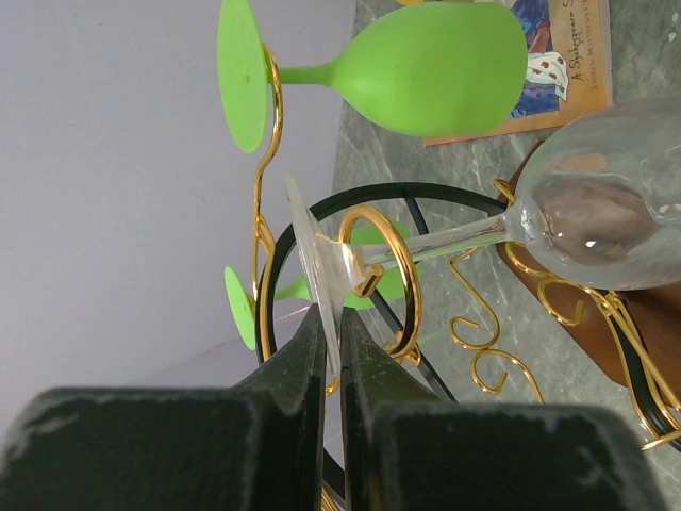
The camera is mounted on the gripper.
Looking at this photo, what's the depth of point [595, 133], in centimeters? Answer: Around 14.5 cm.
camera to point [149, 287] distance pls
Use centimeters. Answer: Its depth is about 60.5 cm.
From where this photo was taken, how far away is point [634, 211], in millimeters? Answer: Approximately 133 mm.
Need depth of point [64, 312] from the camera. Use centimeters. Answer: Maybe 55.1 cm.
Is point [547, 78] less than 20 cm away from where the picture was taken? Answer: no
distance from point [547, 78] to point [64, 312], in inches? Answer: Around 24.3 in, point to point.
